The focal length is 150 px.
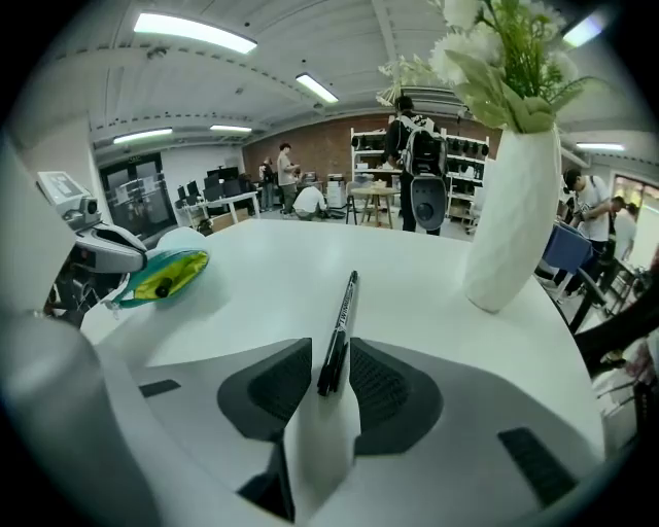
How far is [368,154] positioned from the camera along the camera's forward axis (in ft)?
10.743

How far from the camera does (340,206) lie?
405.9 centimetres

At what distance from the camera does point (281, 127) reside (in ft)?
12.517

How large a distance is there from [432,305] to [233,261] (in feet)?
1.059

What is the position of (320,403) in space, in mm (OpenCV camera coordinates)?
(-6, 95, 85)

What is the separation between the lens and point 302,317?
15.4 centimetres

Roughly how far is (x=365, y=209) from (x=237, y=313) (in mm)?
1985

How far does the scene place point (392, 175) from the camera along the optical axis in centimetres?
314.7

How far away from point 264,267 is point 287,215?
391.2 centimetres

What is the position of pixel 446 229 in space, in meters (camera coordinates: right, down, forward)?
(2.299, -0.687, 2.642)

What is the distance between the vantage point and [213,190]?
2180 millimetres

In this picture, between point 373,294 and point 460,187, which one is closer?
point 373,294

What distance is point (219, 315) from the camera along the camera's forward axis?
0.514 ft

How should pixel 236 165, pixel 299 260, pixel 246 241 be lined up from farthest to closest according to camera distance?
pixel 236 165 > pixel 246 241 > pixel 299 260

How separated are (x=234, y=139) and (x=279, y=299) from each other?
6.654 metres

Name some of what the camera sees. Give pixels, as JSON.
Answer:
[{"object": "pouch", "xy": [165, 276]}]

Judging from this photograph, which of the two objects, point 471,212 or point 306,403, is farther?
point 471,212

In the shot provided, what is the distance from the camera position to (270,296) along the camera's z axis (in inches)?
7.21
